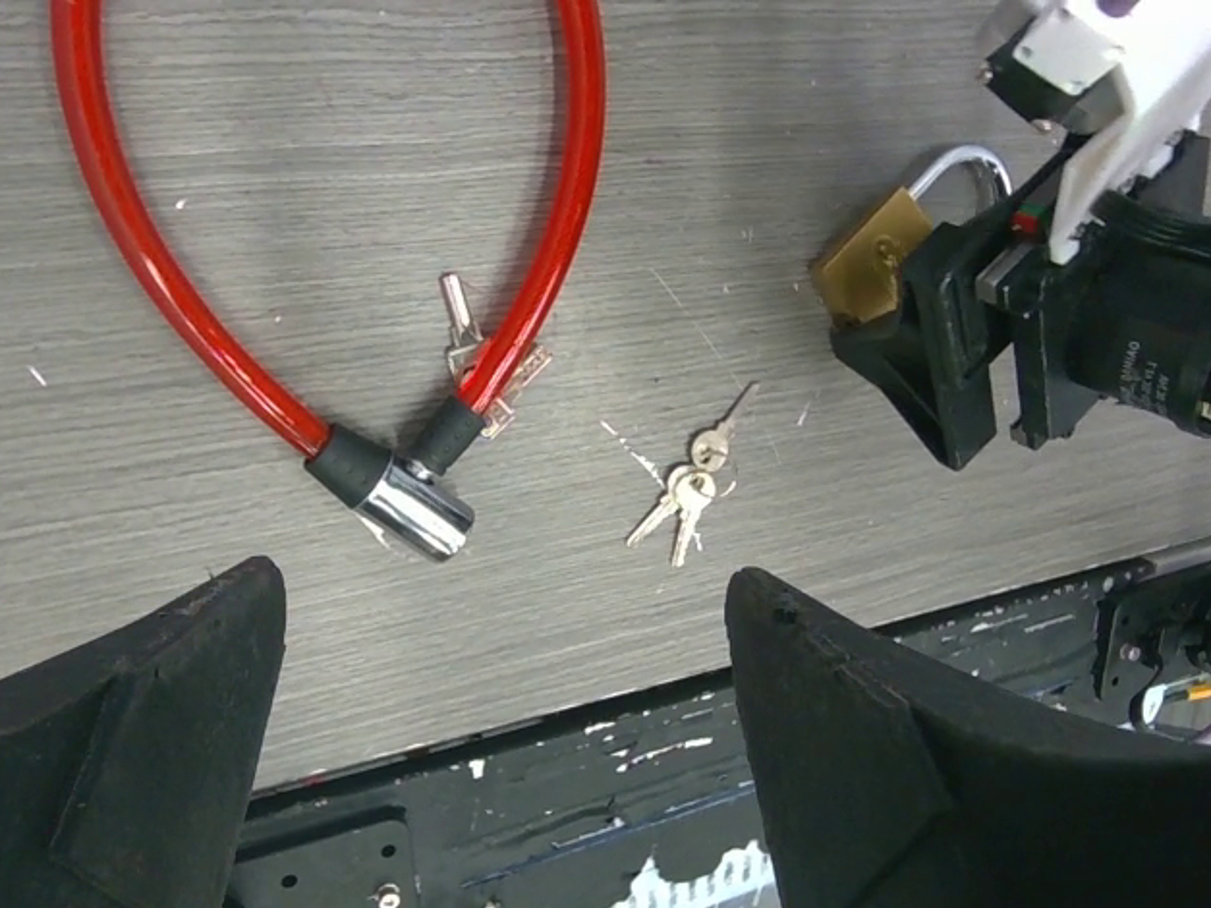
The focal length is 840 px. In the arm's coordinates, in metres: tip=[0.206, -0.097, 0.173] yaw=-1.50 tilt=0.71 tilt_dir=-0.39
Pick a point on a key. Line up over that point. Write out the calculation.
Key: pixel (711, 445)
Spot straight below the gripper: (345, 414)
Gap right in the picture ≈ 0.151 m
Gap up in the picture ≈ -0.022 m
Picture right, in the arm's axes = (cos(yaw), sin(yaw)) = (cos(-1.50), sin(-1.50)) = (0.071, -0.997)
Picture up, in the arm's axes = (-sin(yaw), cos(yaw)) = (0.997, 0.071)
Move = gap right · picture right + gap up · picture up = 0.151 · (0.071, -0.997) + (-0.022) · (0.997, 0.071) = (-0.011, -0.152) m
Goal = tip + move = (0.206, -0.097) + (-0.011, -0.152) = (0.195, -0.249) m
Distance to move = √((-0.011)² + (-0.152)²) = 0.152 m
Lined up already (within 0.02 m)? 0.152 ≥ 0.02, so no
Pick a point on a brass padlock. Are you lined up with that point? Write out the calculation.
Brass padlock: pixel (854, 271)
Spot straight below the gripper: (345, 414)
Gap right in the picture ≈ 0.205 m
Gap up in the picture ≈ 0.050 m
Picture right, in the arm's axes = (cos(yaw), sin(yaw)) = (cos(-1.50), sin(-1.50)) = (0.071, -0.997)
Picture up, in the arm's axes = (-sin(yaw), cos(yaw)) = (0.997, 0.071)
Move = gap right · picture right + gap up · picture up = 0.205 · (0.071, -0.997) + 0.050 · (0.997, 0.071) = (0.064, -0.201) m
Goal = tip + move = (0.206, -0.097) + (0.064, -0.201) = (0.270, -0.298) m
Distance to move = √(0.064² + (-0.201)²) = 0.211 m
Lined up (within 0.02 m)? 0.211 ≥ 0.02, so no
